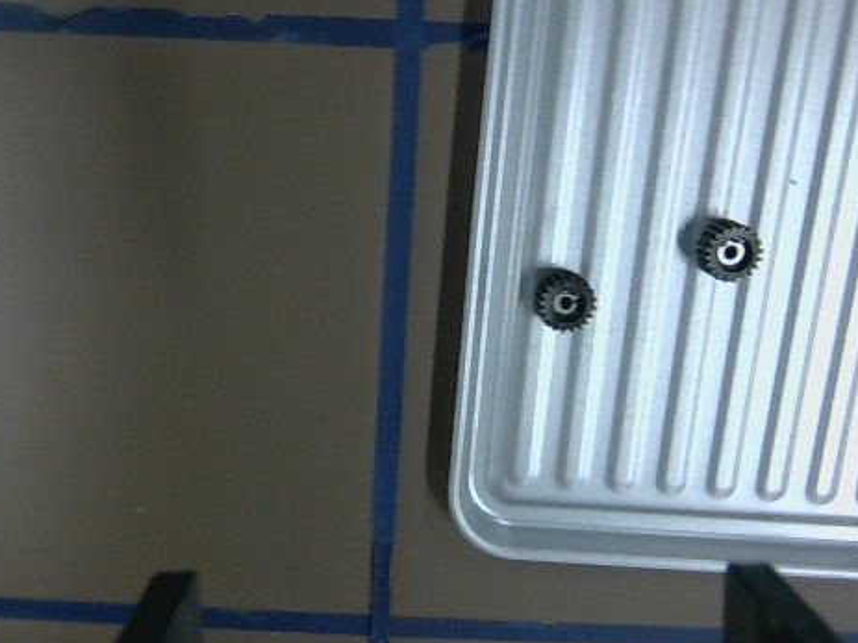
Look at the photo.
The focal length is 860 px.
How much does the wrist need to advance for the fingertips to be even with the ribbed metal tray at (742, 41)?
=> Roughly 155 millimetres.
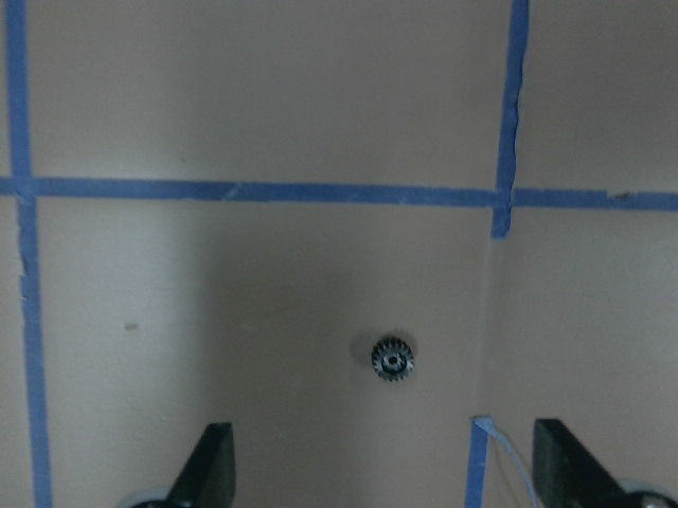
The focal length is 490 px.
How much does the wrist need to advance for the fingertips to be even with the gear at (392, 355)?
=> Roughly 84 millimetres.
